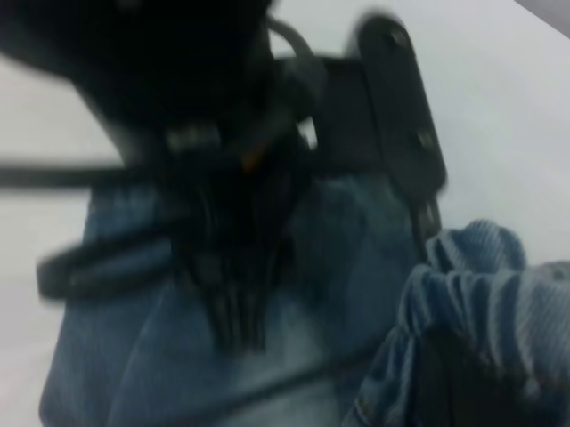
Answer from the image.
Along the camera's viewing axis, point column 521, row 203 is 335 millimeters out.
The straight-line distance between point column 532, row 197 and point column 517, row 221 is 19 millimeters.
Of point column 59, row 152 and point column 517, row 221, the one sitting further away is point column 59, row 152.
Comparing how far point column 302, row 30 and point column 532, row 197 are from the camera, the nearer is point column 532, row 197.
Point column 549, row 395 has a depth from the camera of 101 millimeters.
The real-world distance between point column 549, row 395 and point column 302, row 30 is approximately 356 millimeters.
